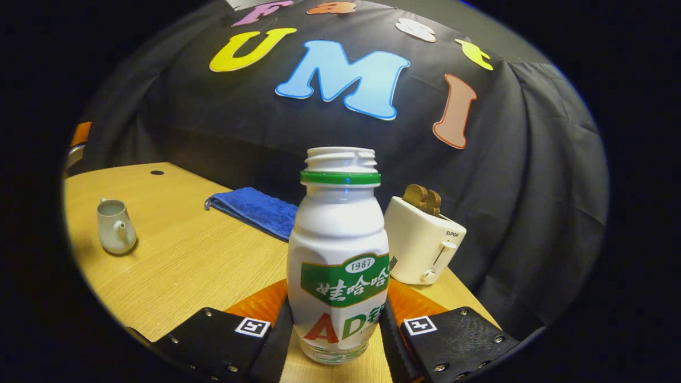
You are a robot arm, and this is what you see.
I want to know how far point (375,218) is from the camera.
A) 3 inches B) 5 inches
A) 3 inches
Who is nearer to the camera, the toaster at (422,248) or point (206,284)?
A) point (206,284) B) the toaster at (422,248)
A) point (206,284)
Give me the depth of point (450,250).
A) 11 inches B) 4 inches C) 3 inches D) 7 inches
A) 11 inches
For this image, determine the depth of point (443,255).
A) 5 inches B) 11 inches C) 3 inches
B) 11 inches
